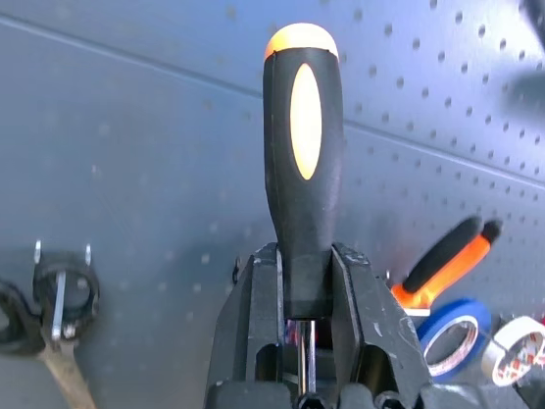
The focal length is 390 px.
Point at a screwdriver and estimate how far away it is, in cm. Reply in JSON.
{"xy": [302, 156], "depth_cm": 11.5}
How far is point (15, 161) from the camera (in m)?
0.193
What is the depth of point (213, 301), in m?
0.285
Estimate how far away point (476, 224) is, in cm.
27.6
